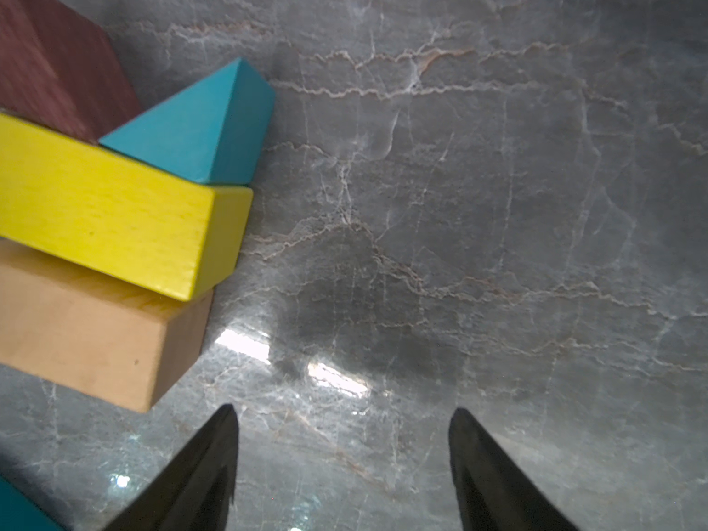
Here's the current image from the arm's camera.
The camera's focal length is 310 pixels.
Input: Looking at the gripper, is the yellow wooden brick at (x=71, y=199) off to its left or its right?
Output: left
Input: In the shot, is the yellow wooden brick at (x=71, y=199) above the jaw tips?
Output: yes
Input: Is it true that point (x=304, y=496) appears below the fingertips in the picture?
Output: yes
